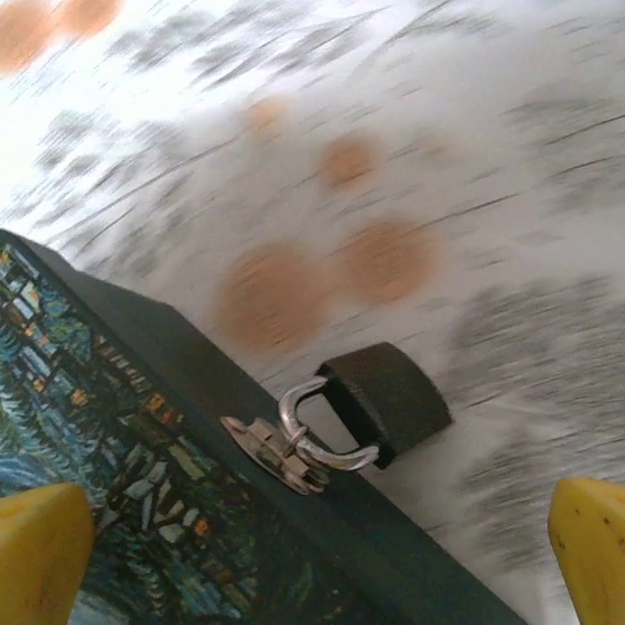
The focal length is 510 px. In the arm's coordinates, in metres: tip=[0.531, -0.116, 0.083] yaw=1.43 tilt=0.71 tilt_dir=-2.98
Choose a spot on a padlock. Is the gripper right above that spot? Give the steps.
Padlock: at (386, 397)
Spot straight below the gripper: (331, 499)
Error right in the image ≈ 0.008 m
Error up in the image ≈ 0.022 m
Image right, in the arm's axes = (cos(yaw), sin(yaw)) = (cos(1.43), sin(1.43)) = (0.140, 0.990)
Image up, in the arm's axes = (-sin(yaw), cos(yaw)) = (-0.990, 0.140)
Move = error right × image right + error up × image up = 0.008 × (0.140, 0.990) + 0.022 × (-0.990, 0.140) = (-0.021, 0.011) m
New position = tip + move = (0.531, -0.116) + (-0.021, 0.011) = (0.510, -0.105) m
Length of the move = √((-0.021)² + 0.011²) = 0.024 m
Lined up (within 0.02 m)? 0.024 ≥ 0.02, so no
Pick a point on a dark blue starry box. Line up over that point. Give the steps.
Dark blue starry box: at (50, 391)
Spot straight below the gripper: (331, 499)
Error right in the image ≈ -0.055 m
Error up in the image ≈ 0.023 m
Image right, in the arm's axes = (cos(yaw), sin(yaw)) = (cos(1.43), sin(1.43)) = (0.140, 0.990)
Image up, in the arm's axes = (-sin(yaw), cos(yaw)) = (-0.990, 0.140)
Move = error right × image right + error up × image up = -0.055 × (0.140, 0.990) + 0.023 × (-0.990, 0.140) = (-0.030, -0.051) m
New position = tip + move = (0.531, -0.116) + (-0.030, -0.051) = (0.501, -0.167) m
Length of the move = √((-0.030)² + (-0.051)²) = 0.059 m
Already lined up (within 0.02 m)? 0.059 ≥ 0.02, so no
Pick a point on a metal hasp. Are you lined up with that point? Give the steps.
Metal hasp: at (271, 449)
Spot straight below the gripper: (331, 499)
Error right in the image ≈ -0.014 m
Error up in the image ≈ 0.010 m
Image right, in the arm's axes = (cos(yaw), sin(yaw)) = (cos(1.43), sin(1.43)) = (0.140, 0.990)
Image up, in the arm's axes = (-sin(yaw), cos(yaw)) = (-0.990, 0.140)
Move = error right × image right + error up × image up = -0.014 × (0.140, 0.990) + 0.010 × (-0.990, 0.140) = (-0.012, -0.012) m
New position = tip + move = (0.531, -0.116) + (-0.012, -0.012) = (0.519, -0.128) m
Length of the move = √((-0.012)² + (-0.012)²) = 0.017 m
Lined up (within 0.02 m)? 0.017 < 0.02, so yes
